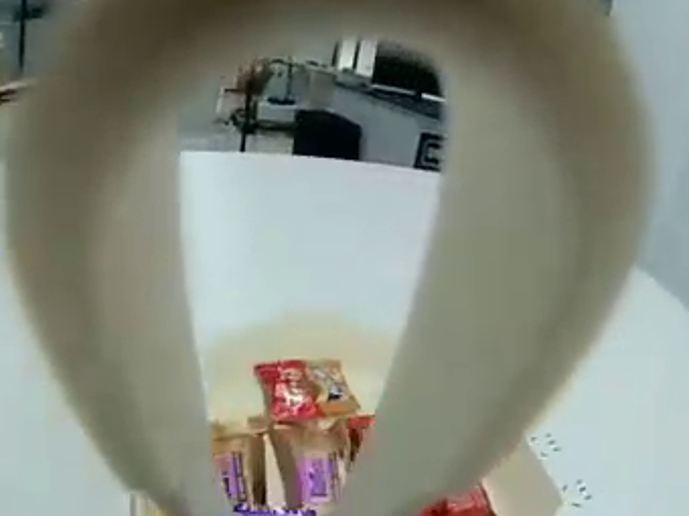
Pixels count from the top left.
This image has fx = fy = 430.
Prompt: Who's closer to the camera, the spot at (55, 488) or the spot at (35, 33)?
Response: The spot at (55, 488).

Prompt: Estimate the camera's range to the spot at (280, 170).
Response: ~64.6 centimeters.

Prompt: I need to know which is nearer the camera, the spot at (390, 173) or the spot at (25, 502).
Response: The spot at (25, 502).

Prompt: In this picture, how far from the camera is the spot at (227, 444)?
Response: ~17.8 centimeters.

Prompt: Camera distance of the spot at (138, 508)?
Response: ~15.2 centimeters.

